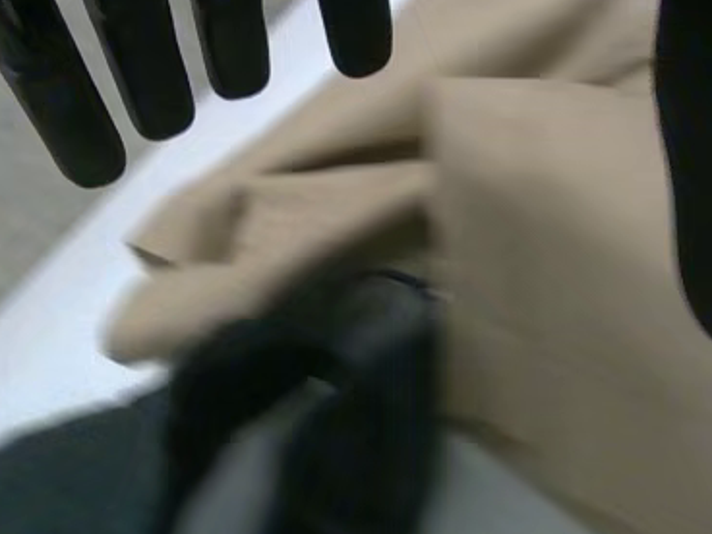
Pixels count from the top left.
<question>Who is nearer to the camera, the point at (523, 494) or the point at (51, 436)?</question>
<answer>the point at (523, 494)</answer>
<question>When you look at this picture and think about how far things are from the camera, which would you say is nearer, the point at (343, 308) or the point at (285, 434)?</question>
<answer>the point at (285, 434)</answer>
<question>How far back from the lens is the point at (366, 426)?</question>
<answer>21 cm</answer>
